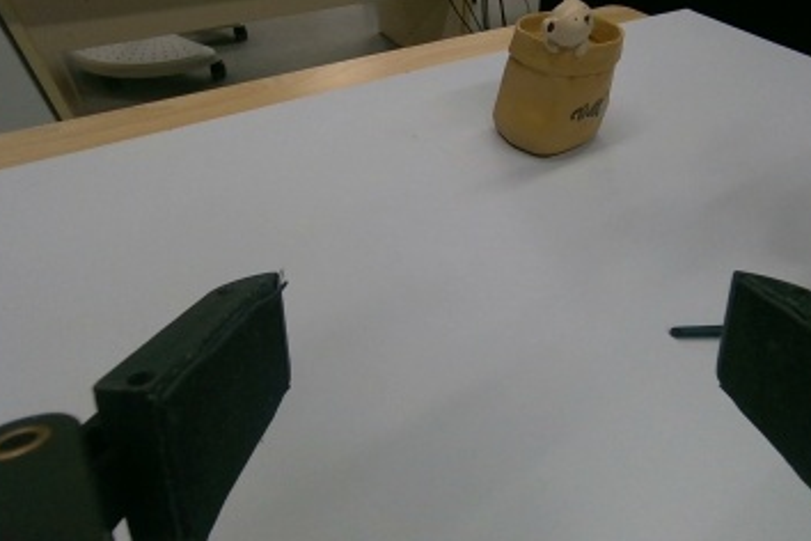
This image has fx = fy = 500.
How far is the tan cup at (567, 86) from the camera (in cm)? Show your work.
Physical size ≈ 7.3 cm
Edges: (506, 71), (608, 96)
Apparent size = sqrt((608 - 506)^2 + (96 - 71)^2) = 105 px
Depth = focal length * physical size / apparent size = 500 * 7.3 / 105 = 34.8 cm
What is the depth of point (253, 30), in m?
2.05
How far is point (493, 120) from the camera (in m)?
0.39
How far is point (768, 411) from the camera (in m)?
0.08
